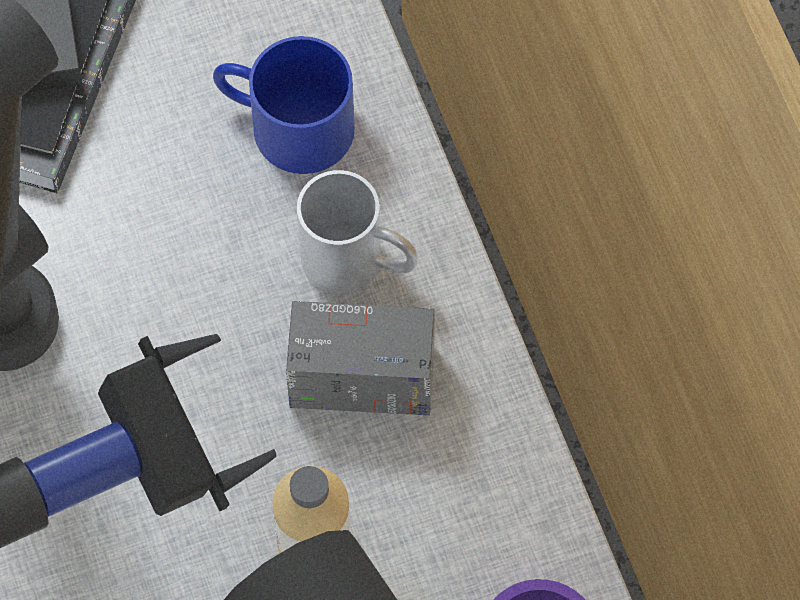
1. what is distance between the mug at pixel x=297, y=103 and the box at pixel x=360, y=358
Measure in meters.
~0.28 meters
2. What's the depth to the mug at pixel x=297, y=103, in meters?
~2.99 meters
3. distance camera the spot at x=7, y=515
Measure in meters.
~2.40 meters
4. I'd like the distance from the camera to the bottle at pixel x=309, y=505. Measure in meters.
~2.72 meters
